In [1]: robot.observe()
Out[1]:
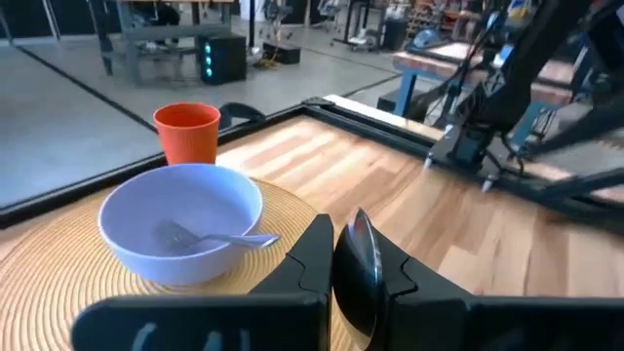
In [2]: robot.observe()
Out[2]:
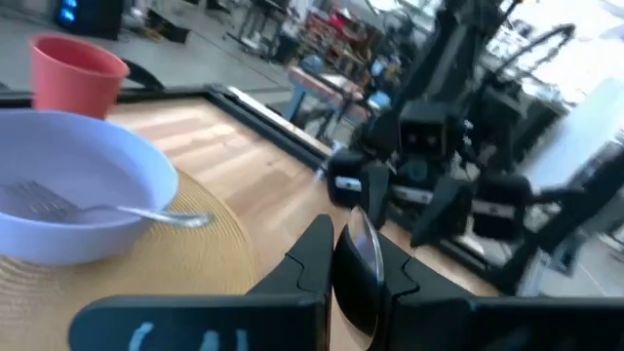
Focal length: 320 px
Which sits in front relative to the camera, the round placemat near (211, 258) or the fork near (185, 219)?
The fork
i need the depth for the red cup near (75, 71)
Around 30.6 cm
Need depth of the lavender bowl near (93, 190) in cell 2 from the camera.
Around 30.2 cm
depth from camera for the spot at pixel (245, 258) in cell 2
Around 36.4 cm
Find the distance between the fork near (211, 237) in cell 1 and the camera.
Around 32.0 cm
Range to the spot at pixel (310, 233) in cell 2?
Around 9.0 cm
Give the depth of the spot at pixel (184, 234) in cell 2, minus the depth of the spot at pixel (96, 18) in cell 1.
-294.5 cm
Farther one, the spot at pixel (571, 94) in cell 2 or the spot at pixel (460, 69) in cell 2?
The spot at pixel (571, 94) in cell 2
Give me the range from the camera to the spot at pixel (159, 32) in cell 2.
Around 407.6 cm
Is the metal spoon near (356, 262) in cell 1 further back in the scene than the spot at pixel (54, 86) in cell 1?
No
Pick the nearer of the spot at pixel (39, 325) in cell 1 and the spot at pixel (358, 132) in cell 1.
The spot at pixel (39, 325) in cell 1
